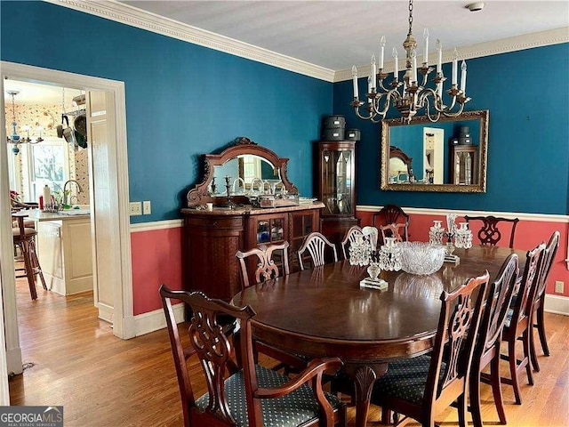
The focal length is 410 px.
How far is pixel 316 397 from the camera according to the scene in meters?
1.58

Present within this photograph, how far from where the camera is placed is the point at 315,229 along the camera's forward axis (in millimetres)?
4527

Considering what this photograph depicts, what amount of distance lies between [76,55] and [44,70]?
29 cm

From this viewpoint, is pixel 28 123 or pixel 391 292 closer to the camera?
pixel 391 292

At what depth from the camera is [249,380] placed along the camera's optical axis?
141cm

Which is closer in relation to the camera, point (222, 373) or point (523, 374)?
point (222, 373)

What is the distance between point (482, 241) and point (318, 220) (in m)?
1.66

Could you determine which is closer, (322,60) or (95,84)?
(95,84)

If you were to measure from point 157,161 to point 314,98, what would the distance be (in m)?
2.48

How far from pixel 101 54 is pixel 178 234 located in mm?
1626

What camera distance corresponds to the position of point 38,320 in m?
3.98

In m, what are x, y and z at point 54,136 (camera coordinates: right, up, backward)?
(-4.26, 1.43, -7.69)

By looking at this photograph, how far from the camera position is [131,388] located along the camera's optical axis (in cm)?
272

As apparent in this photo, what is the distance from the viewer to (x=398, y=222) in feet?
16.9

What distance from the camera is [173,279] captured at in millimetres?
3863

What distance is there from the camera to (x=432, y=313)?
186 centimetres

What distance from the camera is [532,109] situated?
4125 millimetres

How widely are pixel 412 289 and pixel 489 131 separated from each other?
2930mm

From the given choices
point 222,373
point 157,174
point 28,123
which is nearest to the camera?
point 222,373

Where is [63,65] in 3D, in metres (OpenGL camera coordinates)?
(-1.61, 1.08, -3.01)

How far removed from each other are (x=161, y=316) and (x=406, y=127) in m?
3.52

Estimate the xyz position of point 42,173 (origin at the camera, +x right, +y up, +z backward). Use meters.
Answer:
(-4.66, 0.76, -7.97)

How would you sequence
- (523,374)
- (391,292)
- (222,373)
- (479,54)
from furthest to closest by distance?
(479,54)
(523,374)
(391,292)
(222,373)
